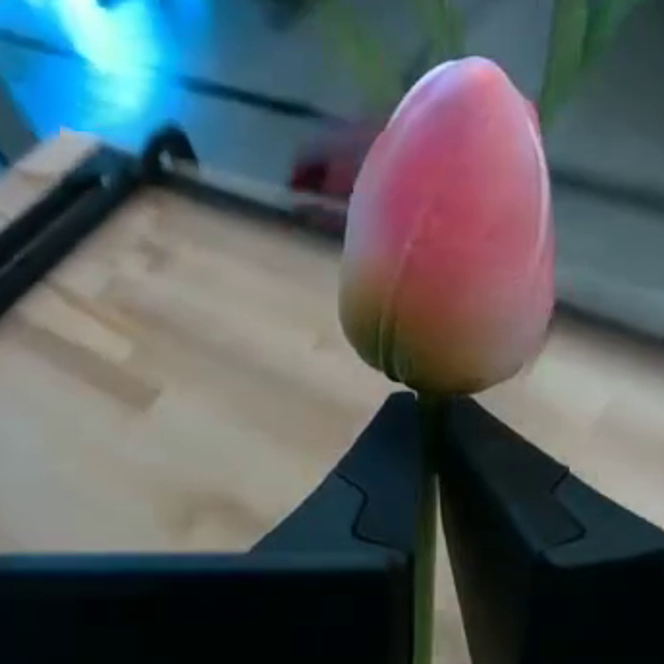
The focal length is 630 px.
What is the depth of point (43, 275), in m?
0.590
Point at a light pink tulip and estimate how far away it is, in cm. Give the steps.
Position in the image: (446, 228)
Edges: (346, 224), (553, 224)
Apparent size = 553 - 346 = 207 px
True size ≈ 3.2 cm
Depth = focal length · true size / apparent size = 630 · 3.2 / 207 = 9.7 cm
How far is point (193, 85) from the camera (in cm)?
243.1
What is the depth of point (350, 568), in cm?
3.5
